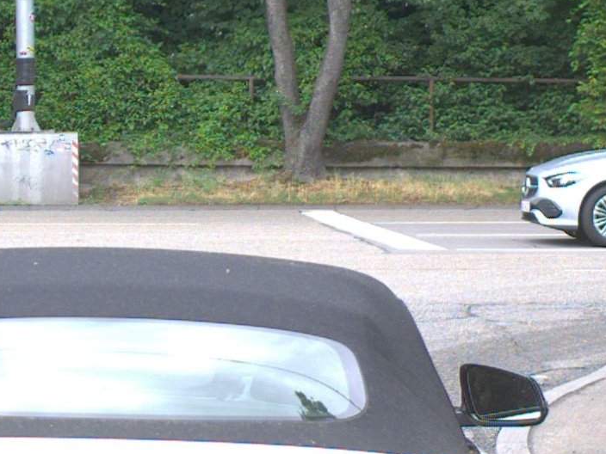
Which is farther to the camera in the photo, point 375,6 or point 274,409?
point 375,6

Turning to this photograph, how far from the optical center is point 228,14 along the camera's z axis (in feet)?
140

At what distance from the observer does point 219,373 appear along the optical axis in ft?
17.8

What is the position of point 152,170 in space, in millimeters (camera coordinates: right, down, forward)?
(-2079, -778, 40761)

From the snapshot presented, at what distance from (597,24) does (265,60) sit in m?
4.68

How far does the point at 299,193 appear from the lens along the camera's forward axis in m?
39.5

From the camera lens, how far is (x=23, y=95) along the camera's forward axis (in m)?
40.9

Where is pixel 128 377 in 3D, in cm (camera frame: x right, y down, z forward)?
(-29, 25, 490)

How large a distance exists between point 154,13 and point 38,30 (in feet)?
6.18

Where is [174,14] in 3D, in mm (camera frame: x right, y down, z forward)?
(-1910, -3145, 43714)

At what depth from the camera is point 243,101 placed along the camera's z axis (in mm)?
41244

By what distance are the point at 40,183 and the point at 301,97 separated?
3.94 m

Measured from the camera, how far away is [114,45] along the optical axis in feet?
135

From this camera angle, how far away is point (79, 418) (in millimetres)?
4799

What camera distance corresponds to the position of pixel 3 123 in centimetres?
4099

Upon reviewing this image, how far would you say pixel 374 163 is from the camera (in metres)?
40.9

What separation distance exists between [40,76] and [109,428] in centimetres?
3582

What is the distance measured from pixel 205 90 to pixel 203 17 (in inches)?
127

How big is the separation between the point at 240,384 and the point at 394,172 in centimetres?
3562

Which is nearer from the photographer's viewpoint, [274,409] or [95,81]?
[274,409]
